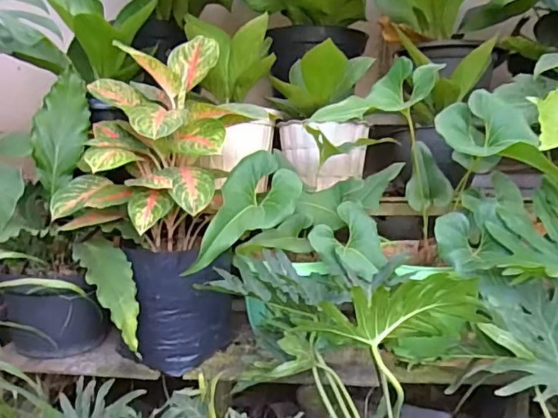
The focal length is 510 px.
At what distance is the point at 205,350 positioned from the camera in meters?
1.100

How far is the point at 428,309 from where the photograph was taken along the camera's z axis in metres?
0.773

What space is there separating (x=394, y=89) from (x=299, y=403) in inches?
40.20

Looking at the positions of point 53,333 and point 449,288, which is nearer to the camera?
point 449,288

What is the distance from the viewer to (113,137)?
1.040 meters

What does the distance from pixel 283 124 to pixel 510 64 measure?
0.920m

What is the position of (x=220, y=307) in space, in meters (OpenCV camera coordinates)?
(-0.126, 0.212, 1.098)

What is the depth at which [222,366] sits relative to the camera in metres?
1.109

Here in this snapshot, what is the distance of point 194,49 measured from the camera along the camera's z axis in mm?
1140

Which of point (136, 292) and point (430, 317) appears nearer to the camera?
point (430, 317)

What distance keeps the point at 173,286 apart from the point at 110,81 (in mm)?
482

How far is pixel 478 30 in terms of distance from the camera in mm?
1584

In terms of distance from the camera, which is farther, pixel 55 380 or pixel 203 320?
pixel 55 380

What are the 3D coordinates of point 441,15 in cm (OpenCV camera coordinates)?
(52.1, -62.2, 163.9)

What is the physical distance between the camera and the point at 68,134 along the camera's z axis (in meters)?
1.144

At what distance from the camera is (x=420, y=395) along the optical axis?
1724 millimetres

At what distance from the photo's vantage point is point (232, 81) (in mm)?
1364

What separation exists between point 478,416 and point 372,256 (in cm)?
97.2

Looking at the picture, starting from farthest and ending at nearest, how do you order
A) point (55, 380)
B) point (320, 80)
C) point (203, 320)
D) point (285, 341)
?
point (55, 380), point (320, 80), point (203, 320), point (285, 341)

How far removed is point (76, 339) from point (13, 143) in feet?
1.533

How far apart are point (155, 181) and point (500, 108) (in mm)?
646

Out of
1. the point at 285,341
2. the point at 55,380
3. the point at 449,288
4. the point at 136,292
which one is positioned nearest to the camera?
the point at 449,288

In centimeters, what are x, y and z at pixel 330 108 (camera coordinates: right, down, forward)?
(10.2, -20.1, 102.2)
